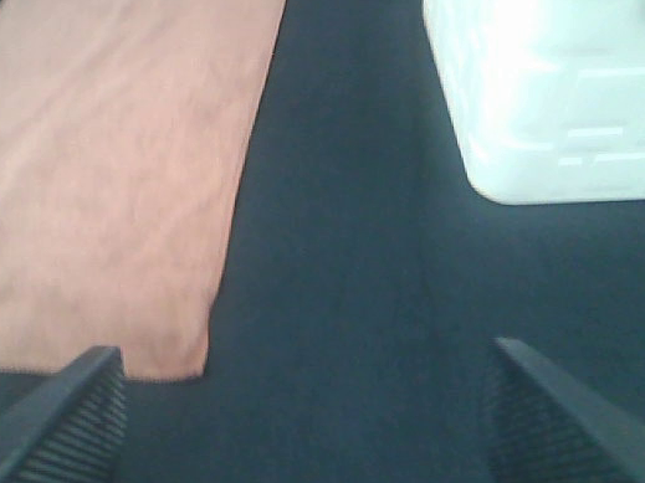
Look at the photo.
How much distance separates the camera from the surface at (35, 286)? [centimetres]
41.6 centimetres
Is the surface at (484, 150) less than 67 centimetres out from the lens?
yes
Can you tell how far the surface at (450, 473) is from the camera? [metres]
0.343 metres
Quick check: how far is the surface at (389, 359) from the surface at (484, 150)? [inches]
6.3 inches
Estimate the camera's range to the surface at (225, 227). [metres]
0.451 metres
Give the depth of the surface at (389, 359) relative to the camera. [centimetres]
38.6 centimetres
